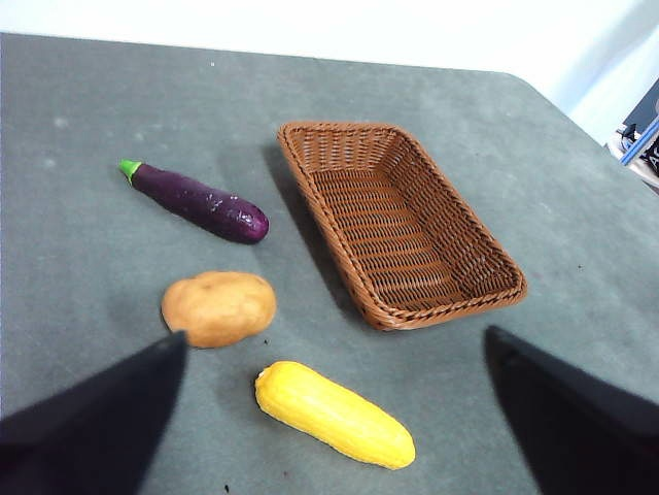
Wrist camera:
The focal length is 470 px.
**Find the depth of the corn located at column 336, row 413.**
13.6 inches

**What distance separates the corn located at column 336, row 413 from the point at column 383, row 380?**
3.7 inches

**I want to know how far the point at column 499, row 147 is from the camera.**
32.6 inches

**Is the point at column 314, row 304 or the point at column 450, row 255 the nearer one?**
The point at column 314, row 304

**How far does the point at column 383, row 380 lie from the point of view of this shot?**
16.9 inches

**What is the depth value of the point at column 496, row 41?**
39.9 inches

